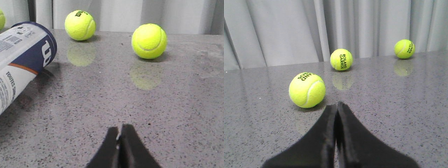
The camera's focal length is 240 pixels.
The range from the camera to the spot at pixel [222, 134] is 10 inches.
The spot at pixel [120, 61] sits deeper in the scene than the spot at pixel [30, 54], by 5 inches.
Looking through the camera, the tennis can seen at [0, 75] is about 10 inches away.
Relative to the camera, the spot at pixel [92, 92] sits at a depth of 13 inches.
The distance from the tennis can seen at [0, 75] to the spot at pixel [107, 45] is 12 inches.
